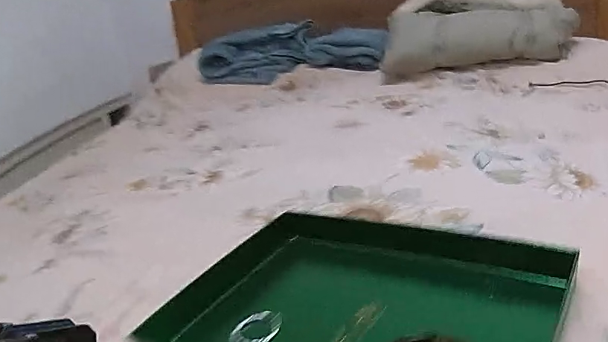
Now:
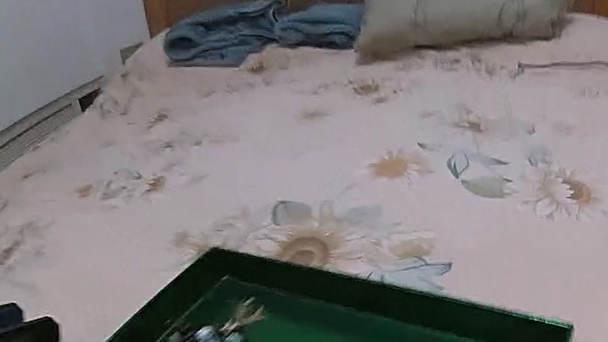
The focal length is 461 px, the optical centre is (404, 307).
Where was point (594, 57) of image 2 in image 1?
[597, 76]
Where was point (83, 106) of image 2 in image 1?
[114, 120]
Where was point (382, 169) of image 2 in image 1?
[418, 163]
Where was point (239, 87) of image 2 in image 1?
[272, 103]
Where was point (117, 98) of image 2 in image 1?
[153, 111]
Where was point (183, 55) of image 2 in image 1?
[216, 73]
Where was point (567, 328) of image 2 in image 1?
[574, 254]
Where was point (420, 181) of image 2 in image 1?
[451, 172]
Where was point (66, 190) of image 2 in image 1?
[118, 185]
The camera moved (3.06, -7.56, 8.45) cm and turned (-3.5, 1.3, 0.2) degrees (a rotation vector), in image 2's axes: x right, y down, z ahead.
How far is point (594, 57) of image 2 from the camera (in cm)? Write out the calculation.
Match in image 1: (597, 76)
Lens distortion: too large to triangulate
Estimated depth ≈ 90.5 cm
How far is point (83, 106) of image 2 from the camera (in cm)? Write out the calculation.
Match in image 1: (114, 120)
Lens distortion: too large to triangulate
Estimated depth ≈ 168.2 cm
